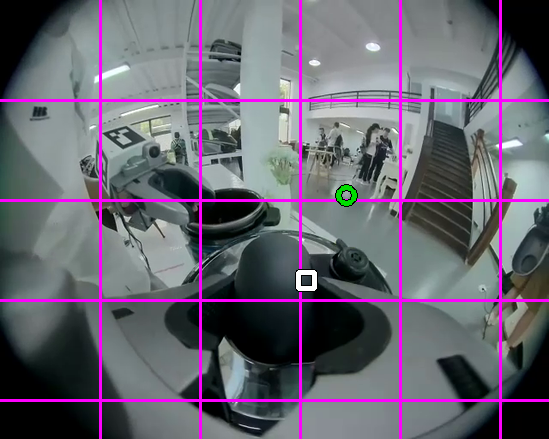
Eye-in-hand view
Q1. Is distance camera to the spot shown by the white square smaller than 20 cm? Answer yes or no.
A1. Yes

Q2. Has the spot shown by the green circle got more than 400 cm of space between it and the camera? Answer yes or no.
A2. No

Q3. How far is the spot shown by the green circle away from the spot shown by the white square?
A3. 280.2 cm

